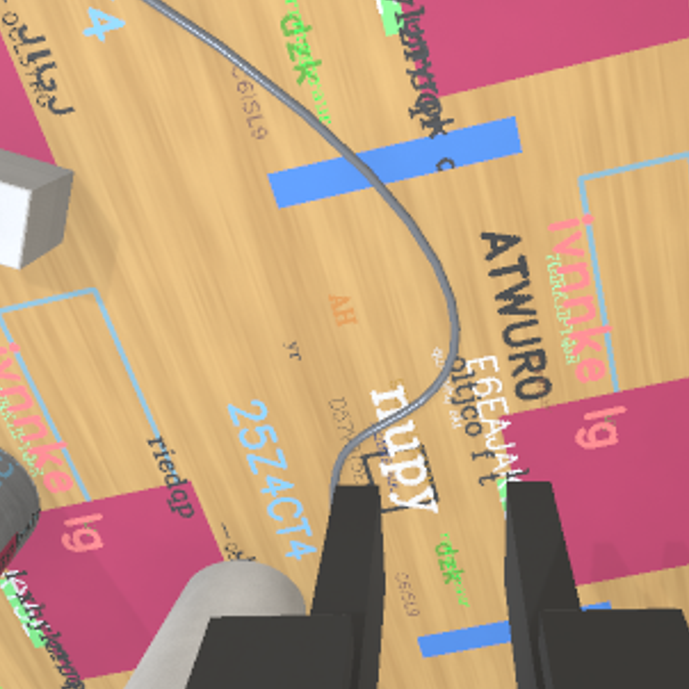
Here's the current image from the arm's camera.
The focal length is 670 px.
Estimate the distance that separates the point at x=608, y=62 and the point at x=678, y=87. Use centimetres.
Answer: 2.8 centimetres
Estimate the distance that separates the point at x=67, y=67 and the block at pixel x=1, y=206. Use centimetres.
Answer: 5.5 centimetres
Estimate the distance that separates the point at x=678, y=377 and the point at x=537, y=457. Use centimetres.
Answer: 7.1 centimetres
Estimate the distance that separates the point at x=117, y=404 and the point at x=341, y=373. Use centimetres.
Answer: 9.7 centimetres
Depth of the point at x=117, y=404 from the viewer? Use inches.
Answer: 12.3 inches
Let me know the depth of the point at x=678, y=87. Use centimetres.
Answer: 22.2 centimetres
